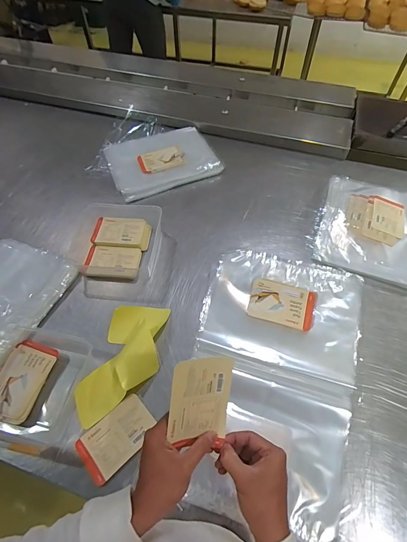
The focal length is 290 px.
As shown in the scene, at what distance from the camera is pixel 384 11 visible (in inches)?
63.01

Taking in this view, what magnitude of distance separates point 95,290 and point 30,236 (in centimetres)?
26.1

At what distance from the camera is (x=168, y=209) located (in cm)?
81.4

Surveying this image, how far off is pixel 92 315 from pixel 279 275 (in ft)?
1.399

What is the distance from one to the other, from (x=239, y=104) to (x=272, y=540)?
3.771 feet

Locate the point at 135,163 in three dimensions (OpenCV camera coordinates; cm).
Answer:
(-20.7, -32.8, 89.7)

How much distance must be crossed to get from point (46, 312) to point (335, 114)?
112.3 cm

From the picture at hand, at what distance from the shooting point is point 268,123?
3.359 feet

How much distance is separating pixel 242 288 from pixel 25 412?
475 millimetres

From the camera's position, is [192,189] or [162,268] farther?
[192,189]

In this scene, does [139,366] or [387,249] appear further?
[387,249]

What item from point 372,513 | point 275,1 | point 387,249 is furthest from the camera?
point 275,1

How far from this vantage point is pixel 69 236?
77.0cm

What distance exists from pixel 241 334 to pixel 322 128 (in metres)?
0.797

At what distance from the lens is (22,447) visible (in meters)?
0.511

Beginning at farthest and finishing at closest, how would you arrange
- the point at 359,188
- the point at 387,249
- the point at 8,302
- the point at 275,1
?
the point at 275,1
the point at 359,188
the point at 387,249
the point at 8,302

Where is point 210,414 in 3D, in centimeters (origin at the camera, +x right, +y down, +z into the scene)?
(0.9, 19.3, 39.7)

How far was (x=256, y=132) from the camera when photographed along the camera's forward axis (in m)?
1.013

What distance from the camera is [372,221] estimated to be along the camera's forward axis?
2.483 ft

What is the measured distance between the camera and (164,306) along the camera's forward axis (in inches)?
26.29

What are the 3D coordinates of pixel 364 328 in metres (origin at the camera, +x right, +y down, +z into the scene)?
(0.351, 0.125, 0.642)

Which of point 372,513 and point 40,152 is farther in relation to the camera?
point 40,152

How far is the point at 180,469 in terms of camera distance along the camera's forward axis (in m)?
0.351
